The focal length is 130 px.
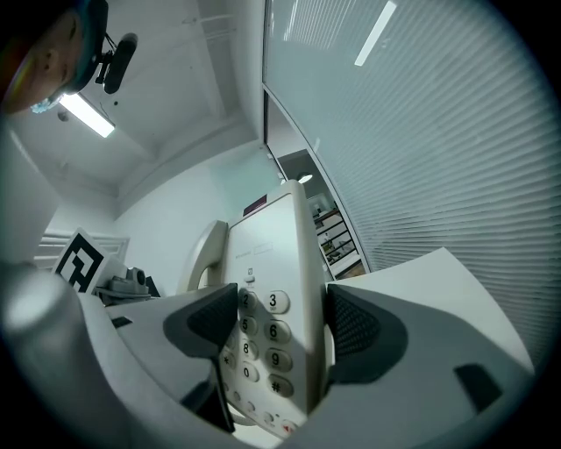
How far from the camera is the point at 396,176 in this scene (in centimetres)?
38.9

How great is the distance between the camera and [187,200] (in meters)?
1.487

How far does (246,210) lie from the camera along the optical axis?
130mm

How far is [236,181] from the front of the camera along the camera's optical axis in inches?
61.89

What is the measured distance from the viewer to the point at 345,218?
0.807 m

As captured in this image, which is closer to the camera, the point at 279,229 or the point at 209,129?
the point at 279,229

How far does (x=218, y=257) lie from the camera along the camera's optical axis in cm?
12.6

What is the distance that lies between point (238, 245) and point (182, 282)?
7.1 centimetres

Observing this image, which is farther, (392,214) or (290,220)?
(392,214)

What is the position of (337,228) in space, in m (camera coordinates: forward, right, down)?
(2.155, 0.937, 0.134)

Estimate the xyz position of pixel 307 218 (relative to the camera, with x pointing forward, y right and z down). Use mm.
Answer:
(99, 19, -1)

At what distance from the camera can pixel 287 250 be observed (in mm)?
94

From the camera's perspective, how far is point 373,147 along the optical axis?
0.421m

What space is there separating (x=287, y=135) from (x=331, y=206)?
4870mm

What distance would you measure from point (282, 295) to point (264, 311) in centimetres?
2.1

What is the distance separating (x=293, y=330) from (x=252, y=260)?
6.1cm

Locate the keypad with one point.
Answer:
(260,338)

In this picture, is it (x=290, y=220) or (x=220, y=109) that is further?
(x=220, y=109)
